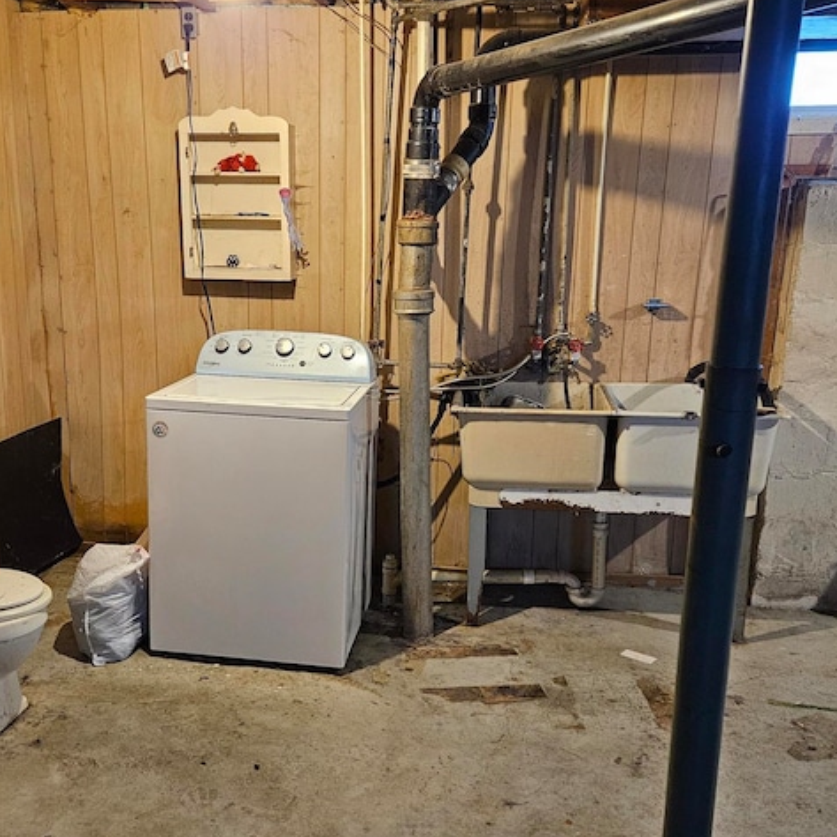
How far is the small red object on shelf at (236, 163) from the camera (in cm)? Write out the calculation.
Opposite edges: (213, 168), (260, 166)
True span ≈ 18.3 cm
Span in pixels = sqrt((260 - 213)^2 + (168 - 166)^2) = 47 px
Focal length ≈ 950 px
Depth = focal length * true span / span in pixels = 950 * 18.3 / 47 = 369.9 cm
